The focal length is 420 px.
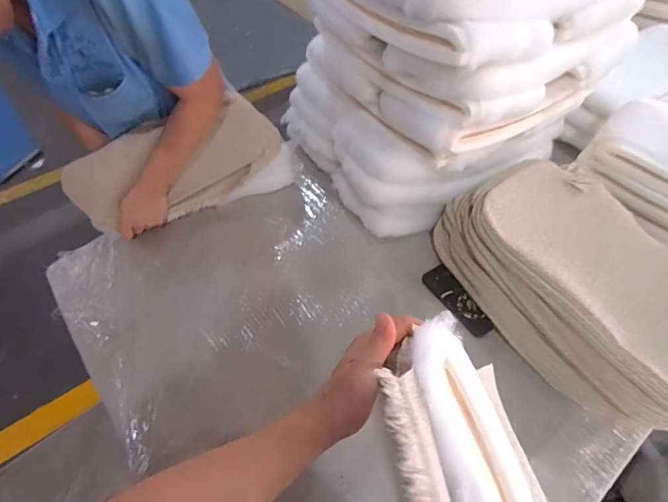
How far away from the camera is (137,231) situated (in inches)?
36.92

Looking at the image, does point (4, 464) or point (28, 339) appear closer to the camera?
point (4, 464)

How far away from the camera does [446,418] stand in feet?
1.242

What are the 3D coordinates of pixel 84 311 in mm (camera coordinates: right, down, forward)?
(-492, 120, 832)

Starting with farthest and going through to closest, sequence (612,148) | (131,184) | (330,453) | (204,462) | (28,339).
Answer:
1. (28,339)
2. (131,184)
3. (612,148)
4. (330,453)
5. (204,462)

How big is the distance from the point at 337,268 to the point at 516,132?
443 millimetres

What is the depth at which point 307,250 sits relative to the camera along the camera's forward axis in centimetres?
94.2

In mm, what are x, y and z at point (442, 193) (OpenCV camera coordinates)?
(219, -116, 855)

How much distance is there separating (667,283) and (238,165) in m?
0.840

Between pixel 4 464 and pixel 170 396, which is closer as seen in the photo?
pixel 170 396

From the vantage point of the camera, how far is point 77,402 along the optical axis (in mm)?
1455

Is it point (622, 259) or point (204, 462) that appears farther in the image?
point (622, 259)

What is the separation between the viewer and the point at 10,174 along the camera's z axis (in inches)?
91.71

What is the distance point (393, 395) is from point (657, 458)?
1.200 metres

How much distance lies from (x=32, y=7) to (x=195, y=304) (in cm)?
52.5

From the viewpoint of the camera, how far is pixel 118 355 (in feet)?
2.508

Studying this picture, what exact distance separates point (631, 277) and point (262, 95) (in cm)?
232.8

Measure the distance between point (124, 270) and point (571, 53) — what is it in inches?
36.67

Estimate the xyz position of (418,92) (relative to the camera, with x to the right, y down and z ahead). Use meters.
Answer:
(0.138, -0.258, 0.686)

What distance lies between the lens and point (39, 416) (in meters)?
1.434

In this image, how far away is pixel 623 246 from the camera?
732mm

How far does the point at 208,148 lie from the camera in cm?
91.0

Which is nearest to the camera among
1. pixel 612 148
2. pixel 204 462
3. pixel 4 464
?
pixel 204 462
